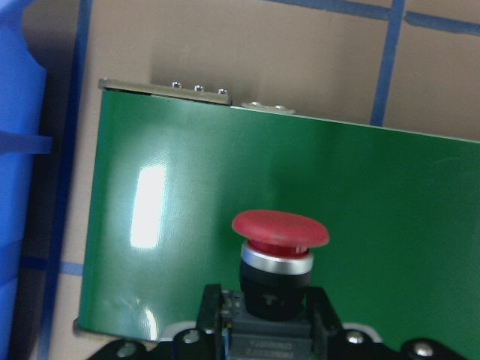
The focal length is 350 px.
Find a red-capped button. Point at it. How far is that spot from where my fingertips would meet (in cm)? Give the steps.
Where the fingertips would meet: pixel (268, 305), depth ≈ 16.0 cm
Red-capped button: pixel (280, 234), depth ≈ 14.1 cm
Forward = object depth - fingertip depth = 14.1 - 16.0 = -1.9 cm
Right of the fingertips ≈ 0.3 cm
Down from the fingertips ≈ -3.6 cm
Straight-line distance = √(forward² + right² + down²) = √((-1.9)² + 0.3² + (-3.6)²) = 4.1 cm
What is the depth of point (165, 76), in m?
0.27
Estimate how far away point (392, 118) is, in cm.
27.4
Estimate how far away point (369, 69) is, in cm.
27.1
